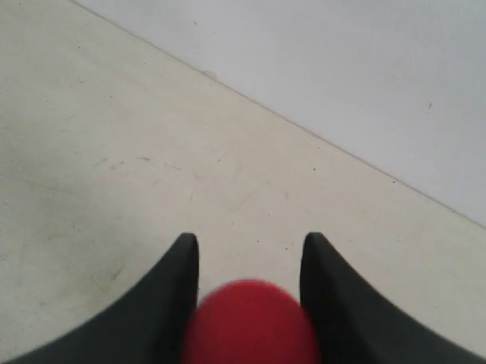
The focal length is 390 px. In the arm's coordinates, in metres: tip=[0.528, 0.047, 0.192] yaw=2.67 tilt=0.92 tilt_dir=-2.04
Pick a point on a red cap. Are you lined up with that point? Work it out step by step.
Red cap: pixel (249, 323)
Where the gripper would land if it went straight down: (247, 348)
Error right in the image ≈ -0.001 m
Error up in the image ≈ -0.021 m (as if seen from straight overhead; perspective puts the point's pixel above the landing spot)
Image right, in the arm's axes = (cos(yaw), sin(yaw)) = (cos(2.67), sin(2.67)) = (-0.891, 0.454)
Image up, in the arm's axes = (-sin(yaw), cos(yaw)) = (-0.454, -0.891)
Move = error right × image right + error up × image up = -0.001 × (-0.891, 0.454) + (-0.021) × (-0.454, -0.891) = (0.010, 0.018) m
Goal = tip + move = (0.528, 0.047) + (0.010, 0.018) = (0.538, 0.065) m
Distance to move = √(0.010² + 0.018²) = 0.021 m
Lined up (within 0.02 m)? 0.021 ≥ 0.02, so no
